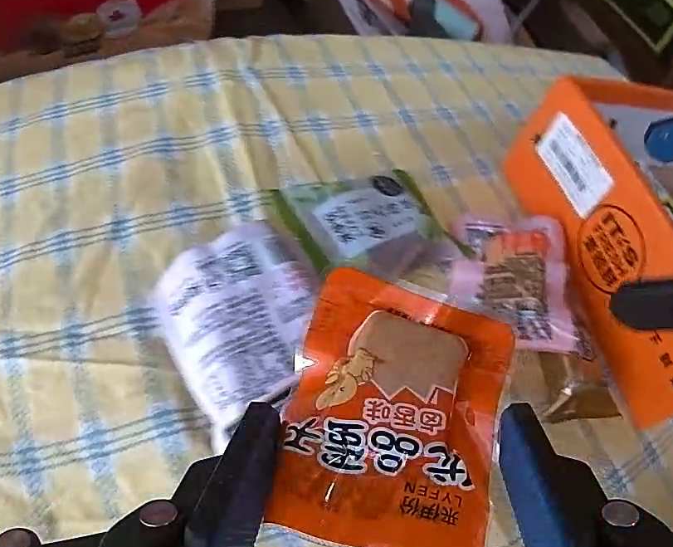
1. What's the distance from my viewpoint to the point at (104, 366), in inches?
Somewhere near 7.3 in.
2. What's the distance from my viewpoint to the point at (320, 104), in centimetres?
The camera is 29.2 cm from the point at (320, 104).
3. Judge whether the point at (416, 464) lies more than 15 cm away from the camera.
No.
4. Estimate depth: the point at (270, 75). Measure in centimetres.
The point at (270, 75) sits about 29.5 cm away.
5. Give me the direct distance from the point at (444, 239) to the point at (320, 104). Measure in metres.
That's roughly 0.113 m.
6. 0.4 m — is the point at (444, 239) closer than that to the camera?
Yes.
